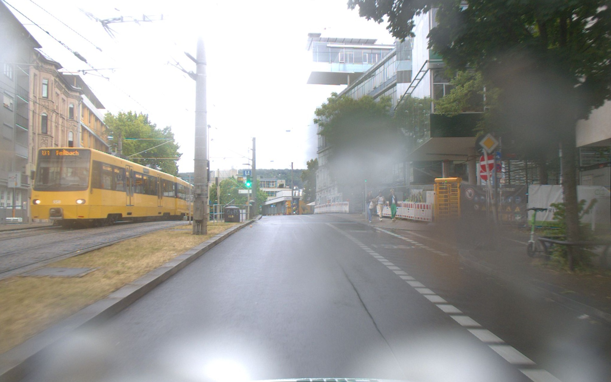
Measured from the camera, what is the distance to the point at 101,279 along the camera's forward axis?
26.6 ft

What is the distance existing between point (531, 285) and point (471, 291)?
50.7 inches

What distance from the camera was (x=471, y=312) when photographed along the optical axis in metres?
6.89

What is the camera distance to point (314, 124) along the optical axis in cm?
5047

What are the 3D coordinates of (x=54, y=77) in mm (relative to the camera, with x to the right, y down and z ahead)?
(-29930, -12304, 60031)

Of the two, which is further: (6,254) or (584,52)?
(6,254)

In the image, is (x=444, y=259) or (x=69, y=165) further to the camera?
(x=69, y=165)

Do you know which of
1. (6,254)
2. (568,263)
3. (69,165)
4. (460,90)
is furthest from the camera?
(460,90)

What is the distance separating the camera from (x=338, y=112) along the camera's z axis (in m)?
48.7

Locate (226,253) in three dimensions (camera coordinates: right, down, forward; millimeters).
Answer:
(-2137, 1598, 13089)

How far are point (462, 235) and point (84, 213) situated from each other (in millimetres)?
16057

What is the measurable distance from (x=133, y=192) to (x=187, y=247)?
1742 cm

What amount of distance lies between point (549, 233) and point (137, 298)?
890cm

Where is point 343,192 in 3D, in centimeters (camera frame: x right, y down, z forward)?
(329, 43, 5137)

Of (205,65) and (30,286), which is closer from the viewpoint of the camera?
(30,286)

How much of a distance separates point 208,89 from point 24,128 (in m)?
41.3

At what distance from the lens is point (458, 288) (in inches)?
352

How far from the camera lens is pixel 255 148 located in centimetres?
4528

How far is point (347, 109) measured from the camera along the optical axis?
156 feet

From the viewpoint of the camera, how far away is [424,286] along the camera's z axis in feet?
28.5

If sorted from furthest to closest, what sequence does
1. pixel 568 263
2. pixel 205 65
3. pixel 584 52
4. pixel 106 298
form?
pixel 205 65, pixel 584 52, pixel 568 263, pixel 106 298

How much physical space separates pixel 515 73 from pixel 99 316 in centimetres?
842

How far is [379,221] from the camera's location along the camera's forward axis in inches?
1228
